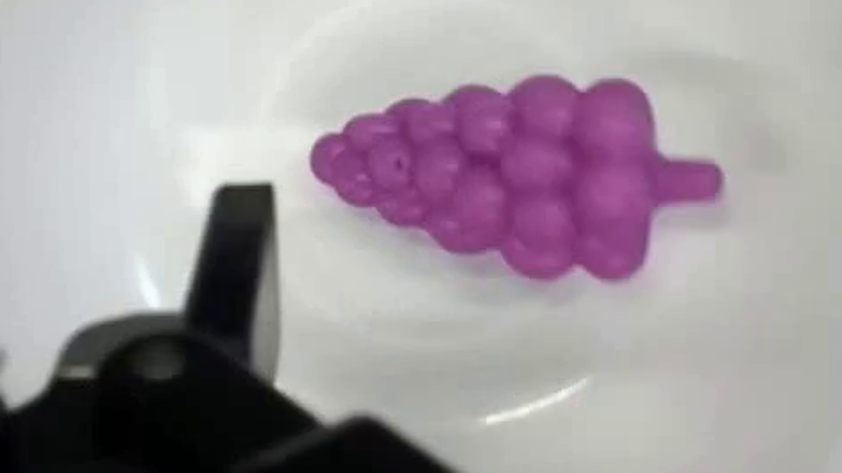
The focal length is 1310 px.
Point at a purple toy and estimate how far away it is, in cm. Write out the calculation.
Location: (522, 170)
Edges: (317, 177), (721, 177)
Size in pixels = 721 − 317 = 404 px
True size ≈ 9.1 cm
Distance = focal length × true size / size in pixels = 1310 × 9.1 / 404 = 29.5 cm
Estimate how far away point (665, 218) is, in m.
0.305
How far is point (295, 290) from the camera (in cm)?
30.9
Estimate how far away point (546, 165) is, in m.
0.283
